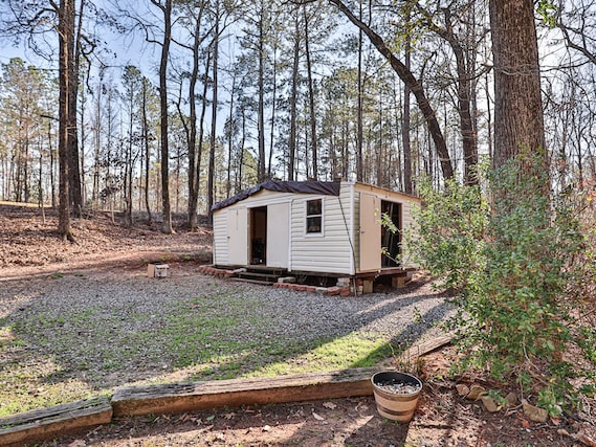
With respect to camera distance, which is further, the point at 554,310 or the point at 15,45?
the point at 15,45

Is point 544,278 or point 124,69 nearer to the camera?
point 544,278

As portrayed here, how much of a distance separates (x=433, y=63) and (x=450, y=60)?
0.31m

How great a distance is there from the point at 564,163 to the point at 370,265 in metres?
4.57

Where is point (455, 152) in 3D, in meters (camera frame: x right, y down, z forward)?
(9.18, -4.16, 19.52)

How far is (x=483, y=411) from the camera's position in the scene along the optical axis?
2221 mm

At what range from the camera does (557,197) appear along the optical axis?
213cm

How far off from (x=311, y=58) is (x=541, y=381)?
53.6 feet

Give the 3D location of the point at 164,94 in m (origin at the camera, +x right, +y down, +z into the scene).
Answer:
(-5.70, -5.53, 14.34)

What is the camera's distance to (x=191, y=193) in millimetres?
15688

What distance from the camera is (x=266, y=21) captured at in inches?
604

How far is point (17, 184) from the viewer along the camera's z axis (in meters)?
21.0

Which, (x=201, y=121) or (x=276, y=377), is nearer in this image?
(x=276, y=377)

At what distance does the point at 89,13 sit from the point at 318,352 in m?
11.8

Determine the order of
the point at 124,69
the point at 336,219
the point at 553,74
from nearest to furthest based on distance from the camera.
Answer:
the point at 553,74 → the point at 336,219 → the point at 124,69

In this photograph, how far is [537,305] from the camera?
1.72m

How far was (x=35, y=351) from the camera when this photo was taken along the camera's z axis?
327cm

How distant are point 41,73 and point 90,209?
7.04 m

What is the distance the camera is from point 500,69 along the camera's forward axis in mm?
3044

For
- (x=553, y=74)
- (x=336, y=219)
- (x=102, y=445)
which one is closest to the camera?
(x=102, y=445)

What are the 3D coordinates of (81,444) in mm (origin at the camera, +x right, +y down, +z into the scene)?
(-1190, 1213, 1837)

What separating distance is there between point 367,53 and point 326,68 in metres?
2.19

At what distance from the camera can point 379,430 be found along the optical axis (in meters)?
2.02
